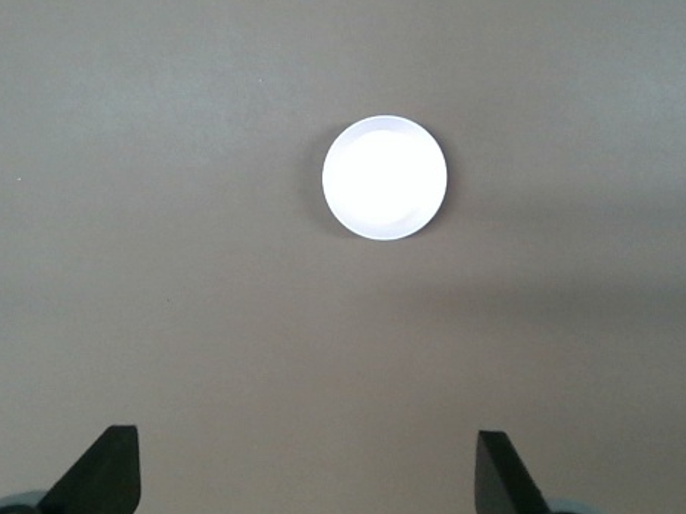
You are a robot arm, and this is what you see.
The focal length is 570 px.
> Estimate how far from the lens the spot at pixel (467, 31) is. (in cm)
56.6 centimetres
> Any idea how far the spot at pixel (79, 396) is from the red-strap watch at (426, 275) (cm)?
no red-strap watch in view
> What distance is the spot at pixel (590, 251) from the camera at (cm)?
59.4 centimetres
